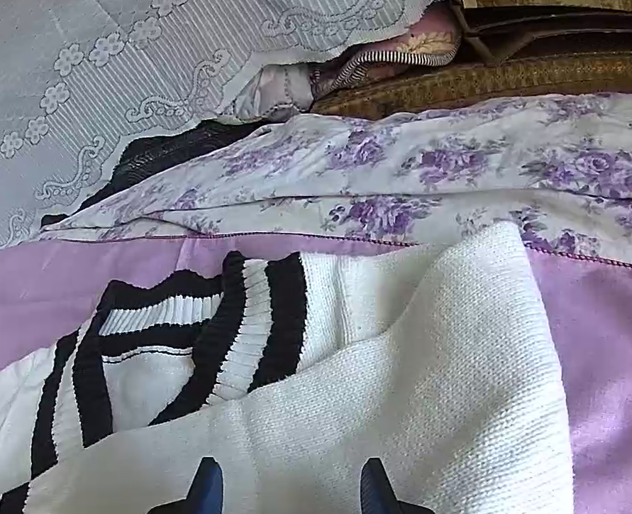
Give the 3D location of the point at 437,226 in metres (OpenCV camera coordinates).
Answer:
(0.066, -0.019, 0.235)

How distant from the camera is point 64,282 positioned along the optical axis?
15.47 inches

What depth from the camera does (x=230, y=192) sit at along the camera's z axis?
34.7 cm

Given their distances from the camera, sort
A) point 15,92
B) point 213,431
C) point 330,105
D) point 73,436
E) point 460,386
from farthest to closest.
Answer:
1. point 15,92
2. point 330,105
3. point 73,436
4. point 213,431
5. point 460,386

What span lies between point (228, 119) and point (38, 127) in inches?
11.71

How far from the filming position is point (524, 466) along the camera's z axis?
0.101 meters

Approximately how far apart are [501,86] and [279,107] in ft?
0.787

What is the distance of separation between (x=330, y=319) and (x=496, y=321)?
84 mm

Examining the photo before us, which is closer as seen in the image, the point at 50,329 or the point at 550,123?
the point at 550,123

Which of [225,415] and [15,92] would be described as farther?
[15,92]

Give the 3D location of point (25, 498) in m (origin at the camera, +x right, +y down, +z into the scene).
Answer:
(-0.163, 0.123, 0.174)

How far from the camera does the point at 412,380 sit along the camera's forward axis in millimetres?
154

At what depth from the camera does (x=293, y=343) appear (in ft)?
0.675

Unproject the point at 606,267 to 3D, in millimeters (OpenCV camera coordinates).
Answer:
(140, -3, 179)

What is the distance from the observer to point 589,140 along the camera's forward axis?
22.5cm

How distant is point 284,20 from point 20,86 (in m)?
0.390

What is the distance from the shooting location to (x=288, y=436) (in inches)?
6.58

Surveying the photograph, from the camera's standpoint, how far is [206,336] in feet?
0.782

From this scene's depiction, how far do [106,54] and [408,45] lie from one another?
35.8 cm

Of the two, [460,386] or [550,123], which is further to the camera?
[550,123]

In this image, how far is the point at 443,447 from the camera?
120 mm

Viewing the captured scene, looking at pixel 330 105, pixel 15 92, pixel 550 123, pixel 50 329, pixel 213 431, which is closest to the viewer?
pixel 213 431

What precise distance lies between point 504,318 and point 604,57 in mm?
387
